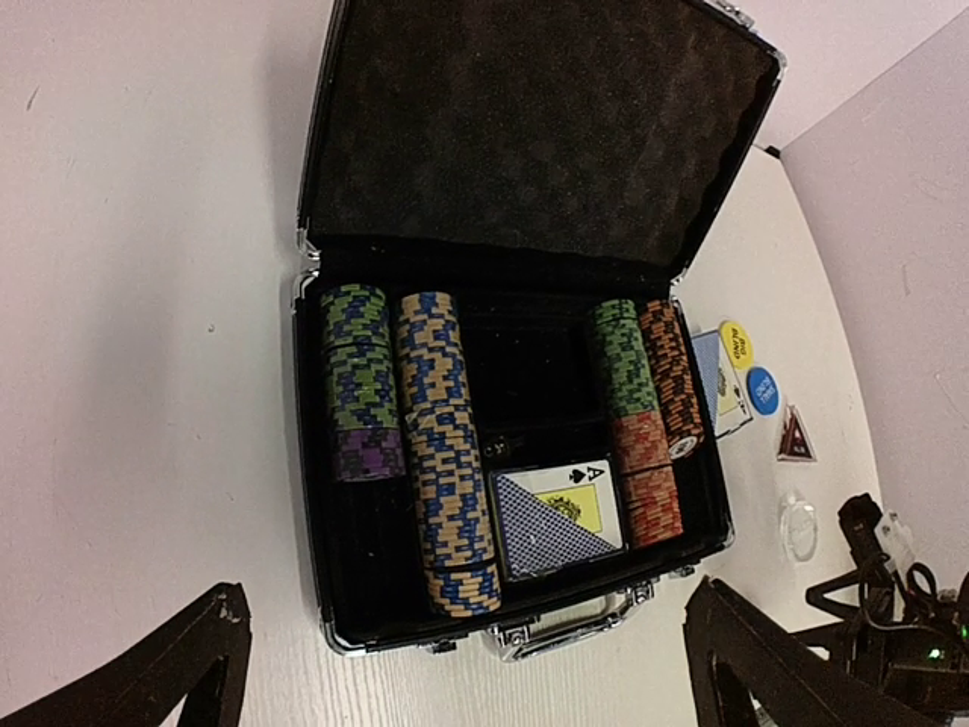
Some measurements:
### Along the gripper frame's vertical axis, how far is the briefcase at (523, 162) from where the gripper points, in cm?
Move the gripper 6.6 cm up.

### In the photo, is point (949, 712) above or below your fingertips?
Point (949, 712) appears below the fingertips in the photo.

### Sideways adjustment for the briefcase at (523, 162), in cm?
Looks like 3.2 cm right.

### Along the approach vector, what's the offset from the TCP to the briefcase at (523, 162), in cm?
The briefcase at (523, 162): 25.8 cm.

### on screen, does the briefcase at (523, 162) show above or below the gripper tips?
The briefcase at (523, 162) appears above the gripper tips in the 2D image.

